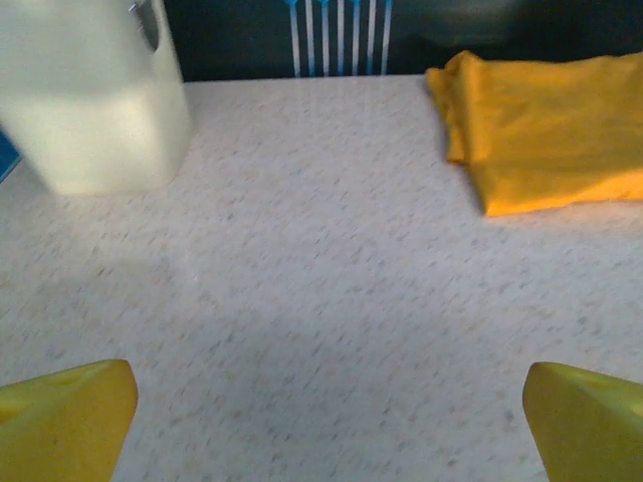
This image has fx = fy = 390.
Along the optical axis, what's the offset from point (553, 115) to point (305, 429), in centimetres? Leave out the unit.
-16
